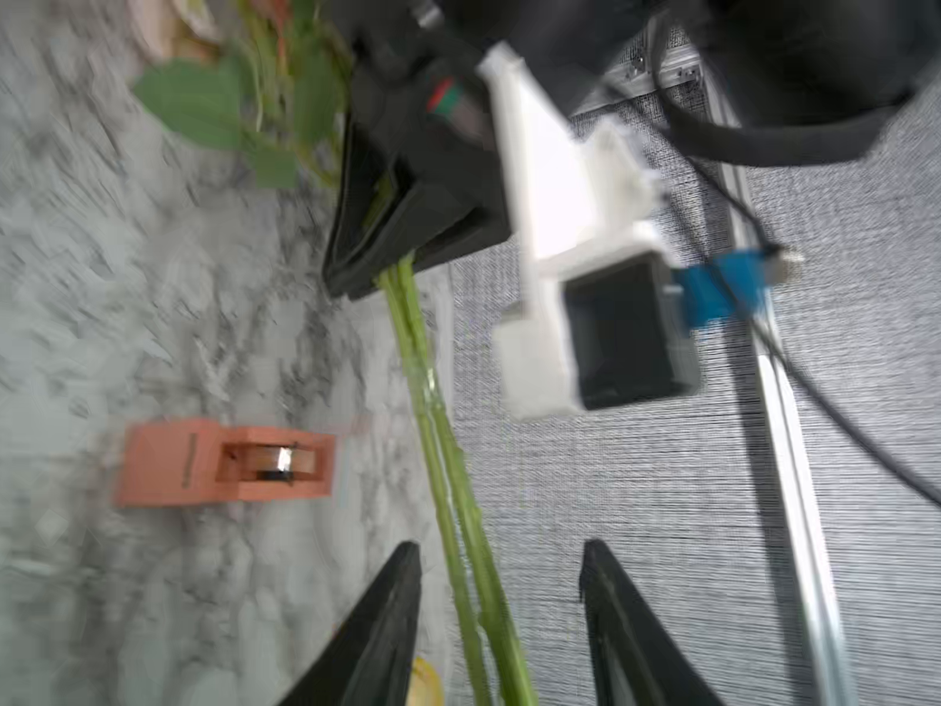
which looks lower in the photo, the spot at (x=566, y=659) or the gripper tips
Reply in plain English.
The spot at (x=566, y=659) is lower in the photo.
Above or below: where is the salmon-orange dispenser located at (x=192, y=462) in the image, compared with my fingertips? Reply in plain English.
The salmon-orange dispenser located at (x=192, y=462) appears above the fingertips in the image.
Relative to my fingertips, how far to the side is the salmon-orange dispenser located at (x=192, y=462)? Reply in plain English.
For the fingers to line up with the salmon-orange dispenser located at (x=192, y=462), the hand should shift 17.3 cm to the left.
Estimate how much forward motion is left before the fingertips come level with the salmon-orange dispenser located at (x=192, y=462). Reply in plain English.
Looking down the gripper's axis, the fingertips are behind the salmon-orange dispenser located at (x=192, y=462) by 10.2 cm.
